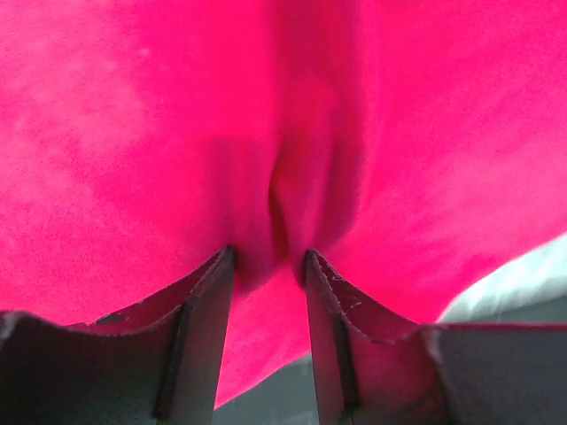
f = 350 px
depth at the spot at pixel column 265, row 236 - 14.7 cm
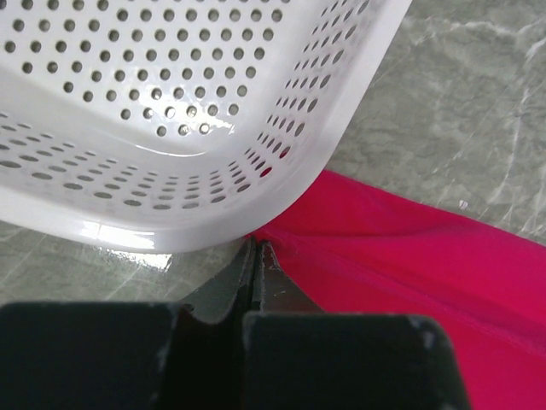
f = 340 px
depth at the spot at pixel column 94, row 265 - 20.3 cm
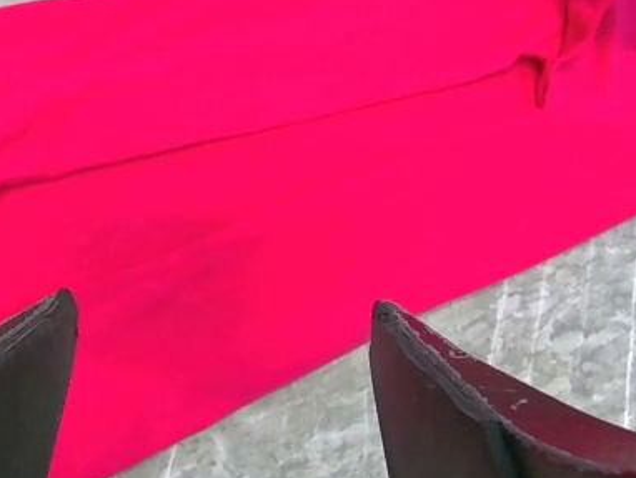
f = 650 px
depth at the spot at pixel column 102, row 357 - 32.3 cm
